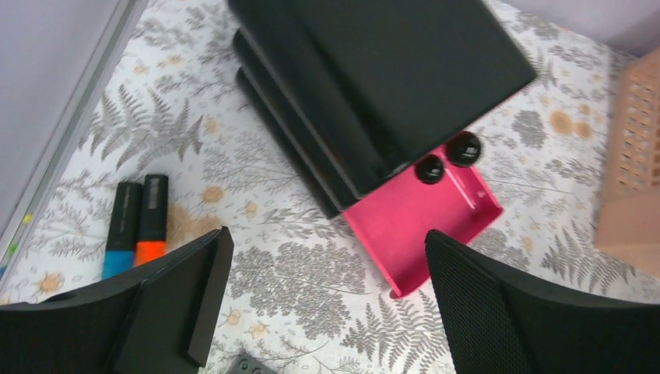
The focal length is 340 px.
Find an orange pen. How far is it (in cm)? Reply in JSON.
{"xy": [152, 233], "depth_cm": 33.7}
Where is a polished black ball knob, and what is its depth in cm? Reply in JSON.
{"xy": [461, 148], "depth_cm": 27.1}
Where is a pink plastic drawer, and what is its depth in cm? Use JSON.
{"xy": [408, 208], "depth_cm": 40.9}
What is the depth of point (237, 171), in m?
0.39
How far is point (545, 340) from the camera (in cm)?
6.5
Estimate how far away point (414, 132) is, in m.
0.23
